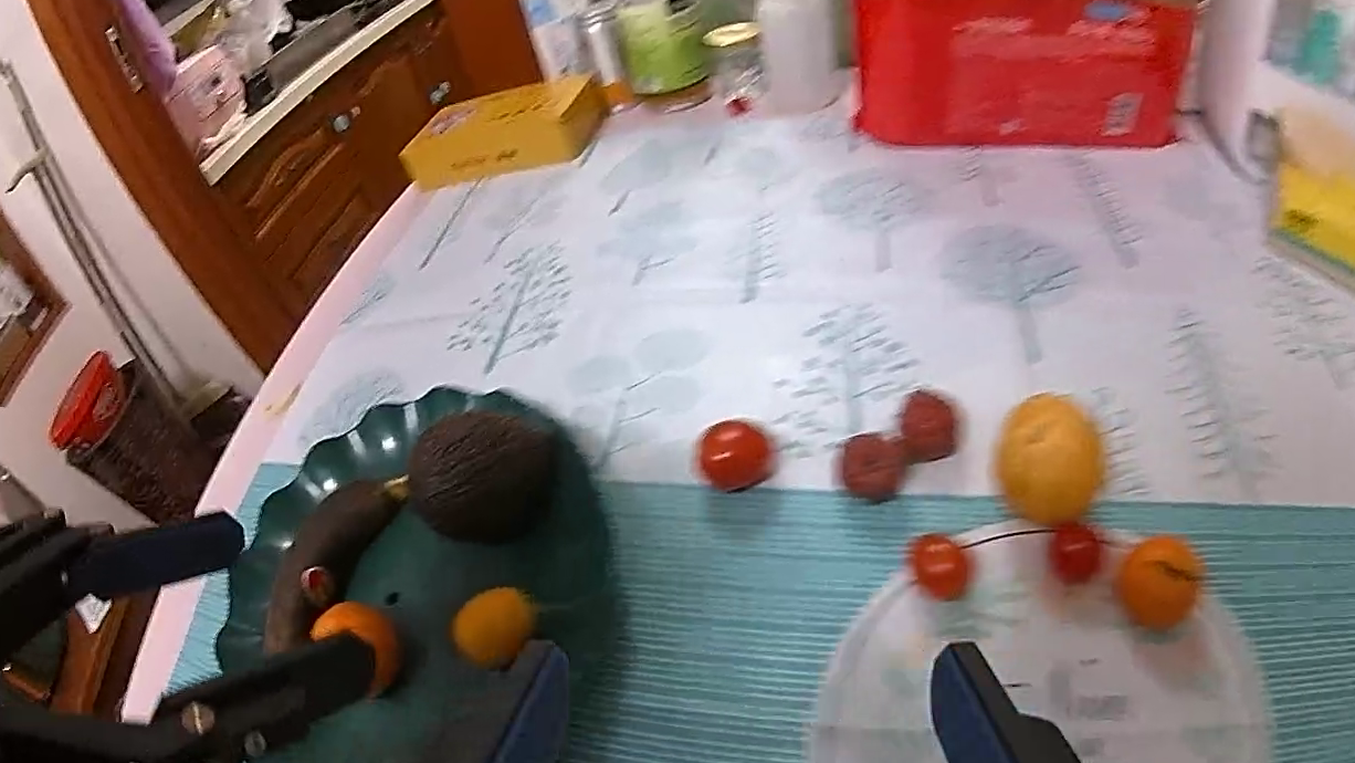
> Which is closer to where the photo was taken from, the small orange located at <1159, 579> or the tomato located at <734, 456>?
small orange
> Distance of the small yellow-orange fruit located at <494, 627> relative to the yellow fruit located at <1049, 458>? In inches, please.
9.4
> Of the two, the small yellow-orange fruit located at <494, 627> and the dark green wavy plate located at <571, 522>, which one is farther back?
dark green wavy plate
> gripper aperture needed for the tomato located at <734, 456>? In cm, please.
3.7
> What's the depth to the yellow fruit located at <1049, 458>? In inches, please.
10.1
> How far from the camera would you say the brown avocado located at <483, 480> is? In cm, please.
28.6
